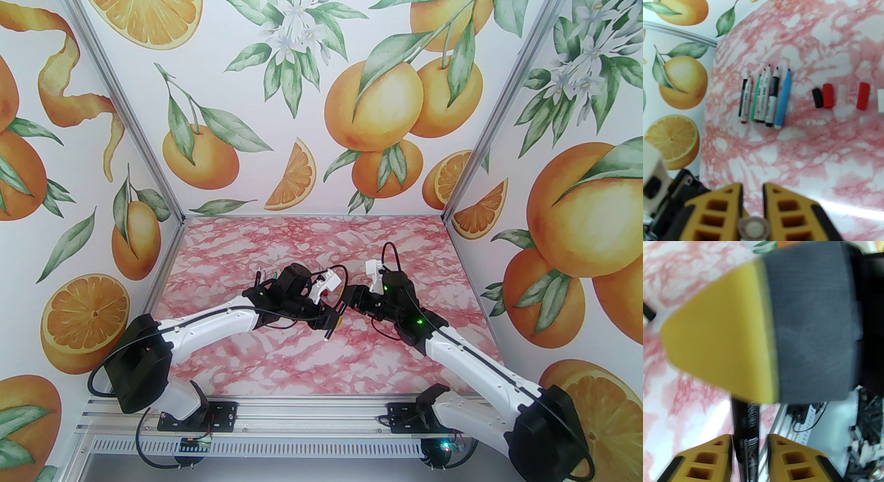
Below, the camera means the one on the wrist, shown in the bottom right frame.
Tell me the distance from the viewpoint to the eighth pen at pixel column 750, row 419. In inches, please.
2.8

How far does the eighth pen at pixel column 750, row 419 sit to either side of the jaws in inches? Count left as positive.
-0.2

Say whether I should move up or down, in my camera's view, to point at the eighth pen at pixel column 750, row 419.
up

